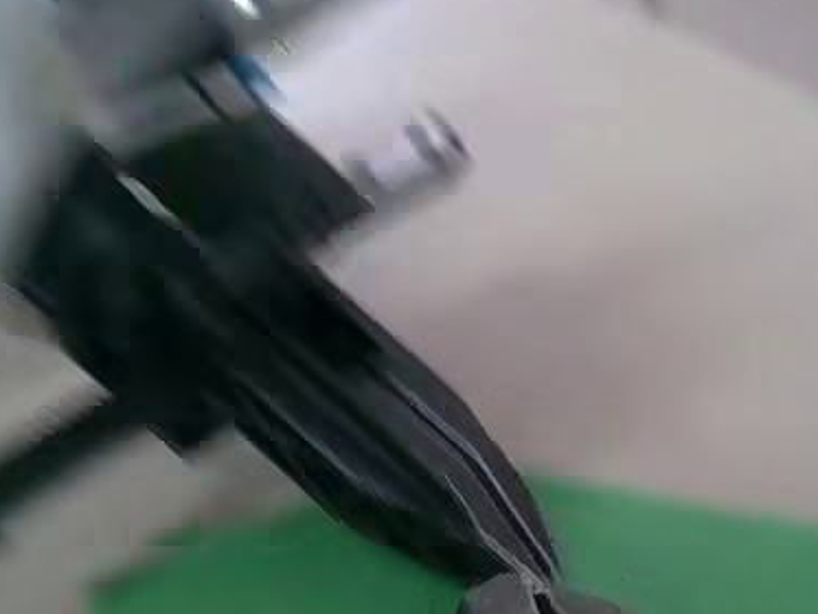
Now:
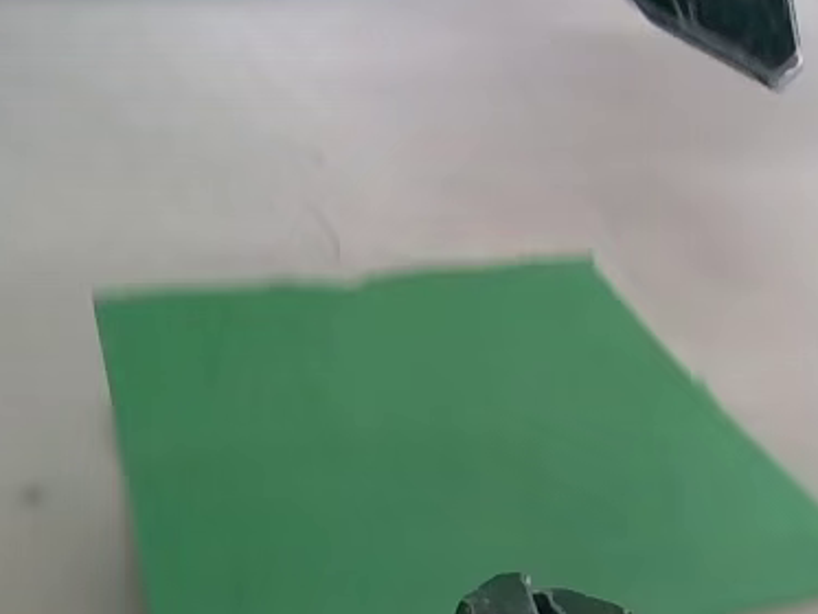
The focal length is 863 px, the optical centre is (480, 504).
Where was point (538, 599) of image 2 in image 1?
on the gripper
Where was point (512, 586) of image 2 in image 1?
on the gripper
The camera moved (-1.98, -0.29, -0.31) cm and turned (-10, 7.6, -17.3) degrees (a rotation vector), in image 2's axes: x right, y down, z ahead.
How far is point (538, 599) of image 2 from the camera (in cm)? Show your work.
In image 1: it moves with the camera, so can't triangulate
Depth by eye: about 8.4 cm
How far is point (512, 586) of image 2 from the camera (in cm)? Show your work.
In image 1: it moves with the camera, so can't triangulate
Depth by eye: about 8.9 cm
